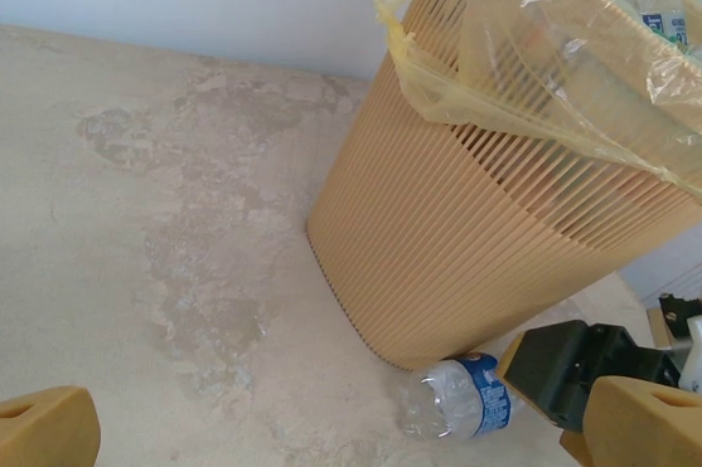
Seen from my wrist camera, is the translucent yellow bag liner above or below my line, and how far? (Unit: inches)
1.0 inches up

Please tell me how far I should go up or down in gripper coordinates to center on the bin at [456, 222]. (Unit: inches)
2.5 inches down

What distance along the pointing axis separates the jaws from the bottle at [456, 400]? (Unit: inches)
8.4 inches

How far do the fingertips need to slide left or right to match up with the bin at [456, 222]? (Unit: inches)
3.0 inches right

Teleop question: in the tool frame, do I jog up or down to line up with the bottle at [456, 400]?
Down

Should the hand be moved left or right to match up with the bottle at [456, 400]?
Right

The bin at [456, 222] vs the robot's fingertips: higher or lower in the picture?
Higher

